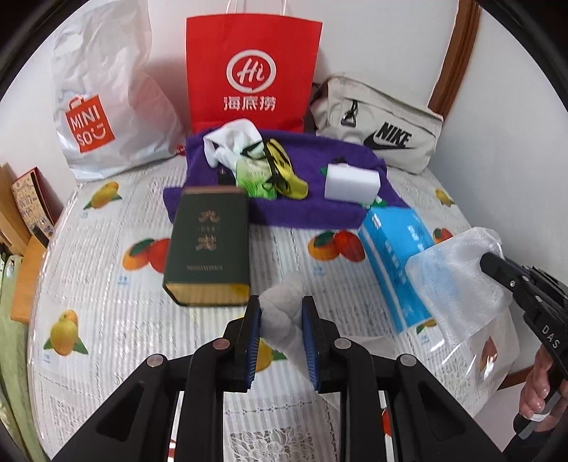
> Which one's nearer, the crumpled white tissue at [284, 326] or the purple towel at [319, 210]?
A: the crumpled white tissue
B: the purple towel
A
> Taking 9 inches as the threshold, is the beige Nike bag at [383, 128] beyond it from the camera?
A: No
B: Yes
B
> Going by depth from the camera, is the dark green box at [208, 245] the nearer one relative to the red paper bag at [254, 71]?
A: No
B: Yes
B
> Estimate how far from the lens the yellow pouch at [284, 170] is.
A: 10.8 inches
B: 23.0 inches
A
> Which is the closer of the two, the fruit-print tablecloth at [106, 284] or the white cloth at [231, 140]?
A: the fruit-print tablecloth
B: the white cloth
A
> Given 20 inches, is the white sponge block at [351, 183] nearer the camera than that?
A: Yes
B: No
A
